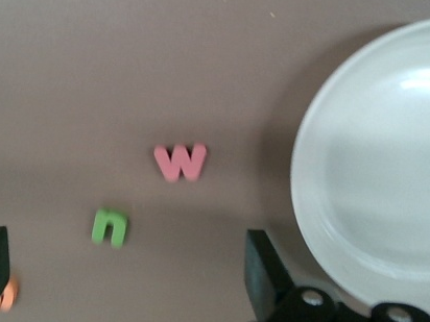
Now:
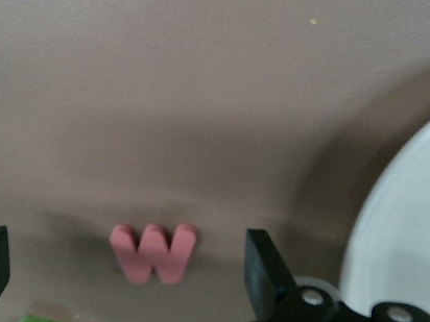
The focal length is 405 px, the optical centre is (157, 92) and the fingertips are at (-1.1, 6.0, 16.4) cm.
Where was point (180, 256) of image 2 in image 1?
[197, 161]
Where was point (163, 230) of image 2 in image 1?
[185, 147]
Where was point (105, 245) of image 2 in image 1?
[150, 157]
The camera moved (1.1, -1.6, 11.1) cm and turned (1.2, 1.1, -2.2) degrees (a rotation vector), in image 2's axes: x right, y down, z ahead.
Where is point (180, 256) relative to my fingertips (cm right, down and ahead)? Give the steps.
In image 1: (197, 161)
Lens distortion: small
Without the rotation = (197, 161) rotated by (-1.2, -1.1, 2.2) degrees = (186, 171)
Shift in y = 171 − 256 = -85 px
Pixels from centre = 171 − 92 = 79 px
Depth = (focal length × move down − pixels from centre × move ahead) ÷ shift = (405 × (-1.6) − 79 × 11.1) ÷ (-85) = (-648 − 876.9) ÷ (-85) = -1524.9 ÷ (-85) = 17.9 cm
Right of the camera = (x − centre x) × depth ÷ focal length = (180 − 157) × 17.9 ÷ 405 = 1.0 cm
Down from the camera = (y − centre y) × depth ÷ focal length = (256 − 92) × 17.9 ÷ 405 = 7.2 cm
Offset = (right, down, depth) − fingertips = (1.0, 7.2, 17.9) − (-1.1, 6.0, 16.4) = (2.1, 1.2, 1.5) cm
Between the fingers? maybe
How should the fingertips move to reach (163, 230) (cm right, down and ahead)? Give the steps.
In image 1: (185, 147)
Lens distortion: small
Without the rotation = (185, 147) rotated by (-1.2, -1.1, 2.2) degrees = (175, 156)
Shift in y = 156 − 230 = -74 px
Pixels from centre = 156 − 92 = 64 px
Depth = (focal length × move down − pixels from centre × move ahead) ÷ shift = (405 × (-1.6) − 64 × 11.1) ÷ (-74) = (-648 − 710.4) ÷ (-74) = -1358.4 ÷ (-74) = 18.4 cm
Right of the camera = (x − centre x) × depth ÷ focal length = (163 − 157) × 18.4 ÷ 405 = 0.3 cm
Down from the camera = (y − centre y) × depth ÷ focal length = (230 − 92) × 18.4 ÷ 405 = 6.3 cm
Offset = (right, down, depth) − fingertips = (0.3, 6.3, 18.4) − (-1.1, 6.0, 16.4) = (1.4, 0.3, 2.0) cm
Between the fingers? no
